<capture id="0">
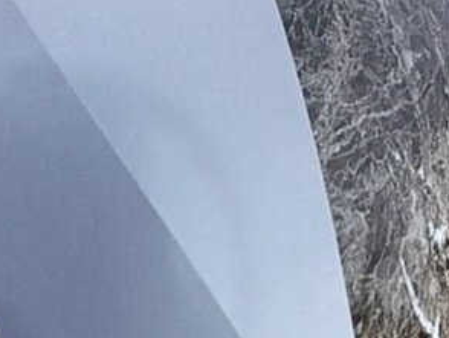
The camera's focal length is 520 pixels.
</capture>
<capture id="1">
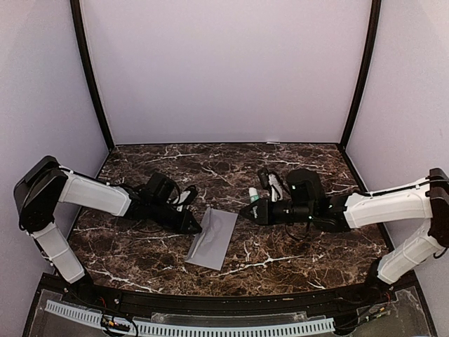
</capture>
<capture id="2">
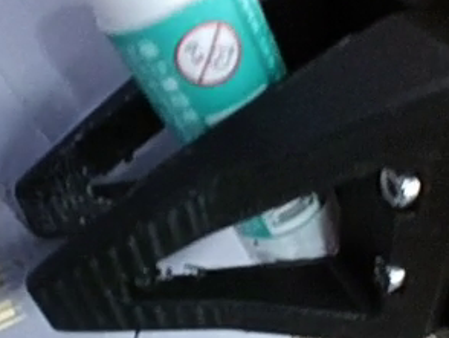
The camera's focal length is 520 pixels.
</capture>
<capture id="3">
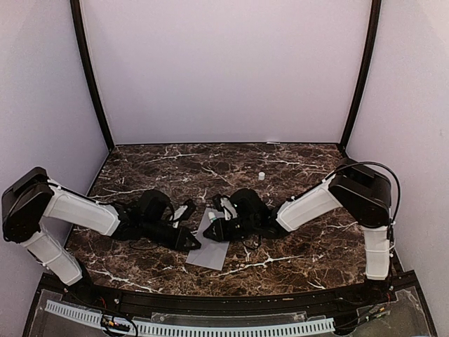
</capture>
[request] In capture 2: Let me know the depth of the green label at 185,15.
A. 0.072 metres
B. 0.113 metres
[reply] A.
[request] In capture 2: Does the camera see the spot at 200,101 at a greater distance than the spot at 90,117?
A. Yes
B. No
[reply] B.
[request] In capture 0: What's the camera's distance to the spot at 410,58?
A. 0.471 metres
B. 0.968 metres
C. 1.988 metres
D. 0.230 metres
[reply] D.
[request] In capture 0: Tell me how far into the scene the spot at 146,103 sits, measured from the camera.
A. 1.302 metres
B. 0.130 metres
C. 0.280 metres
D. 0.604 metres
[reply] B.
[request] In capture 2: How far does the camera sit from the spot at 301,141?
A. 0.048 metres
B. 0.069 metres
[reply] B.
